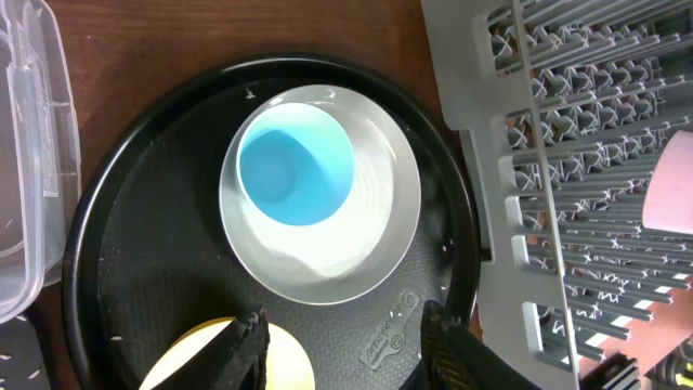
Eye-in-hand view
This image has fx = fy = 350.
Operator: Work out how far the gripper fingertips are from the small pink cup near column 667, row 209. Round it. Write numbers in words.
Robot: Thirty-two centimetres.
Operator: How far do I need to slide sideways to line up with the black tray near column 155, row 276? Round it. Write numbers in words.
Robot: Left: fourteen centimetres.
